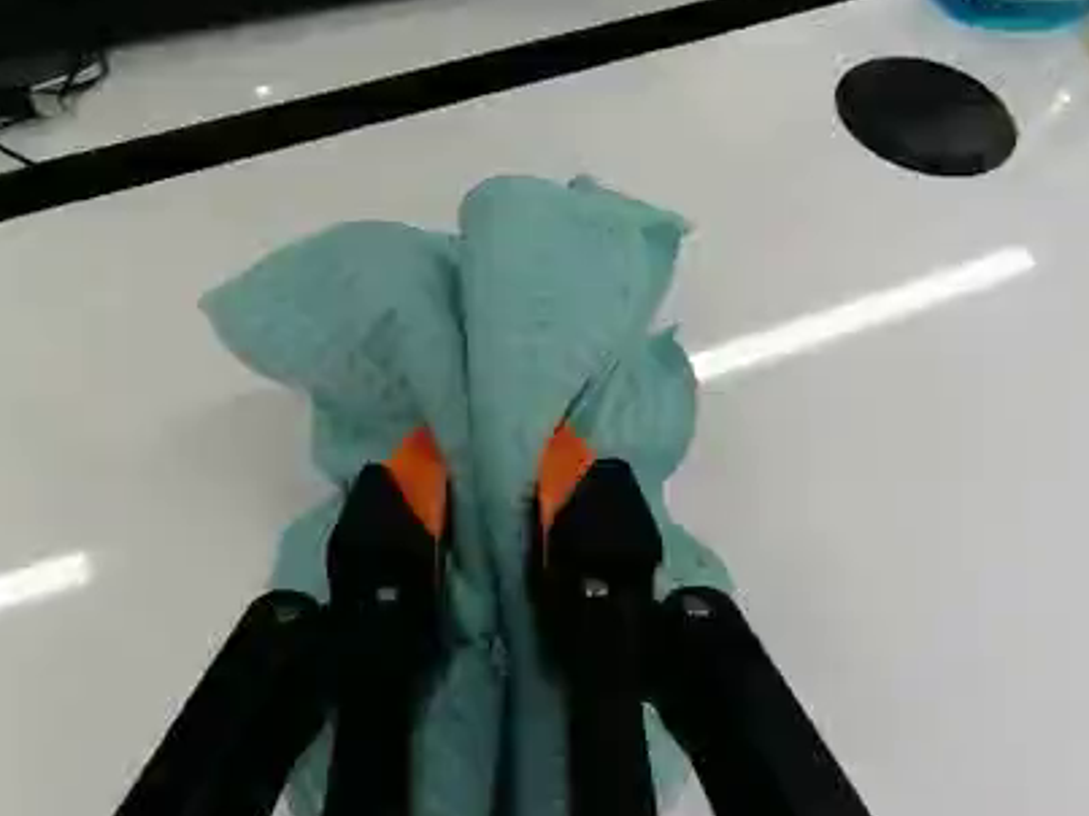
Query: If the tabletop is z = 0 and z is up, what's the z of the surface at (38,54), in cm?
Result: 1.6 cm
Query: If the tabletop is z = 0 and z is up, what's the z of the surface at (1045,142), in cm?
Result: 0.0 cm
